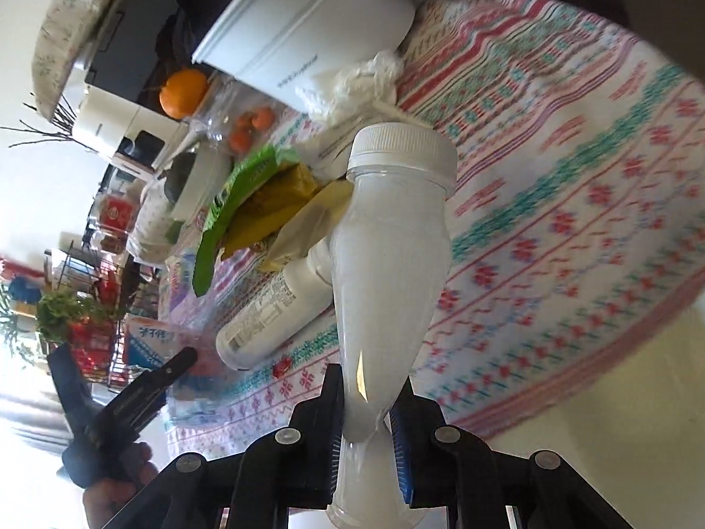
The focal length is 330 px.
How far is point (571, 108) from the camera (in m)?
0.155
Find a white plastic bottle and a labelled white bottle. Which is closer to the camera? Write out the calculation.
White plastic bottle: at (392, 266), depth ~ 9.6 cm
Labelled white bottle: at (273, 315), depth ~ 25.0 cm
Compare the depths: 9.6 < 25.0
Closer to the camera: white plastic bottle
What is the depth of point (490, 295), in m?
0.177
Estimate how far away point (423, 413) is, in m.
0.089
